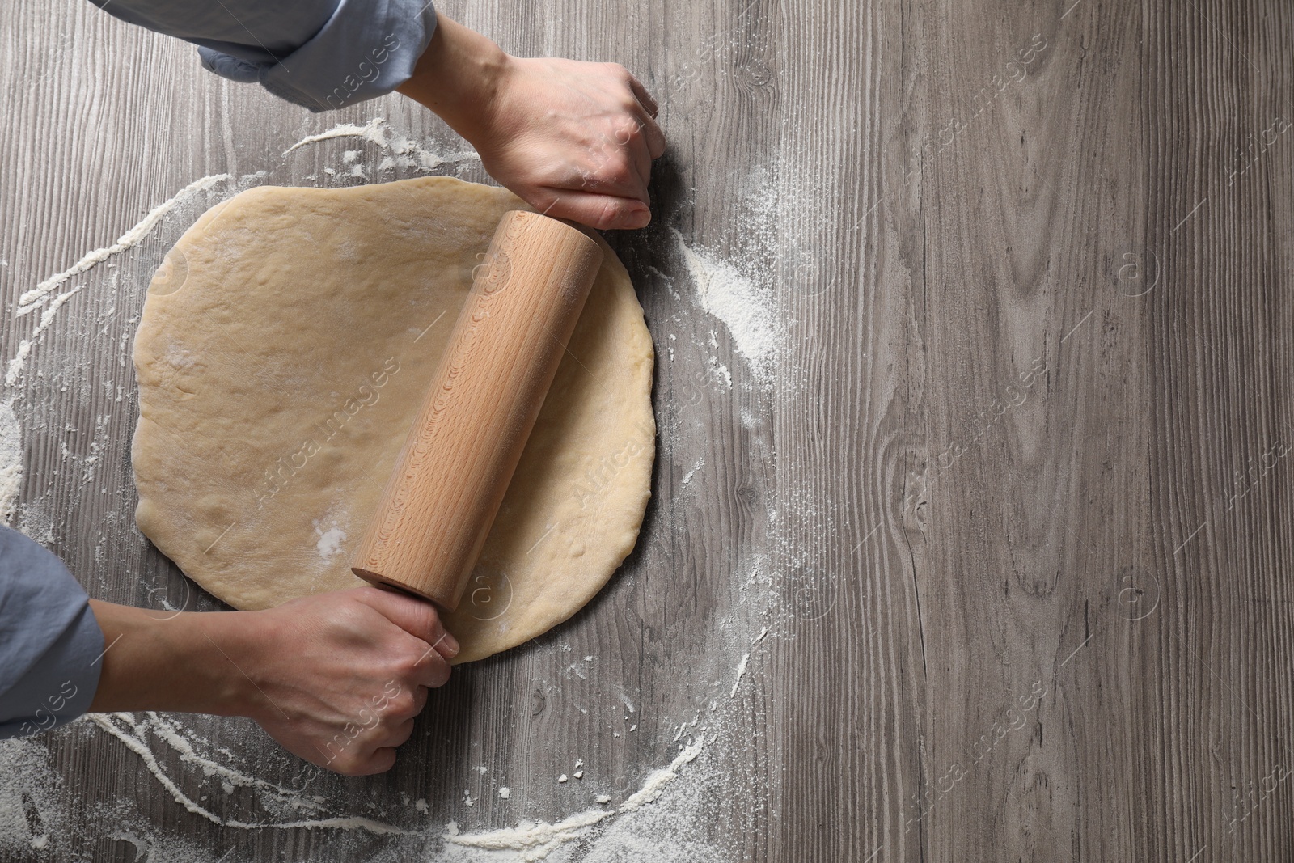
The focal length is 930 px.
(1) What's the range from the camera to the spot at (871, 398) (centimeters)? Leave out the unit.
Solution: 59.4
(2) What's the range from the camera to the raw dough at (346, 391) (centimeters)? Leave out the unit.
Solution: 55.5
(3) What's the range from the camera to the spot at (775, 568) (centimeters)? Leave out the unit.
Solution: 58.2
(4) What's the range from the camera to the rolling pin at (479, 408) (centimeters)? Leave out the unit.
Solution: 51.7
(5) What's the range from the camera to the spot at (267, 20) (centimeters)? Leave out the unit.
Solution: 46.1
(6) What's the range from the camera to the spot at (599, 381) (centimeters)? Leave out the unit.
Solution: 57.9
